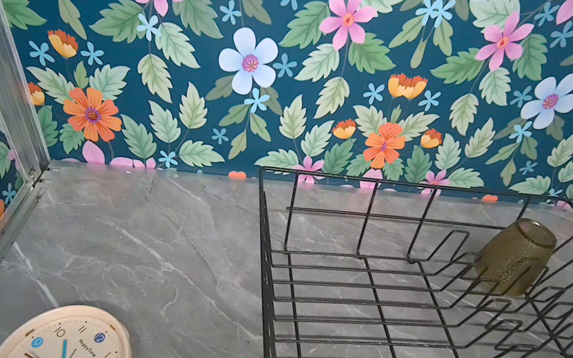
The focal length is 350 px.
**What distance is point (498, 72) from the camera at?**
Looks like 0.593m.

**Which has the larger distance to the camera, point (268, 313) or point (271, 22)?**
Point (271, 22) is the farther one.

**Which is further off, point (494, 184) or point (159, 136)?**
I'd go with point (494, 184).

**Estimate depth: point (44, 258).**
About 0.425m.

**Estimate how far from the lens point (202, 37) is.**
0.521m or so.

